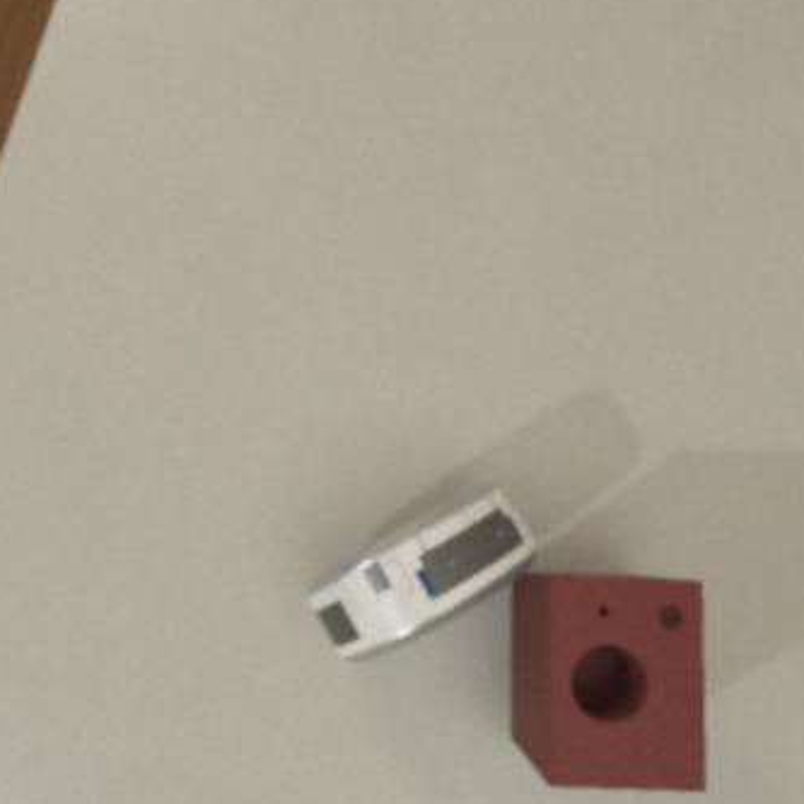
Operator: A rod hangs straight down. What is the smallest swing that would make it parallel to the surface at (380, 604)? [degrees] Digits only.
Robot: 63
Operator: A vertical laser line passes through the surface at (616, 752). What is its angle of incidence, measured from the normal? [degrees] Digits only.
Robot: 0
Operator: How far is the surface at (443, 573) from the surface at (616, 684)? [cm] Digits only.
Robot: 9
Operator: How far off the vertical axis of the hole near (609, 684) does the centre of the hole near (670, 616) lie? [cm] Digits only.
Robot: 3
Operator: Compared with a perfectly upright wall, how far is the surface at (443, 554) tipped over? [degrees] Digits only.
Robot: 80
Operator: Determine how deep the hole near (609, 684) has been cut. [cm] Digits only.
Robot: 3
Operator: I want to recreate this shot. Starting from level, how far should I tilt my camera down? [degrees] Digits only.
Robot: 81
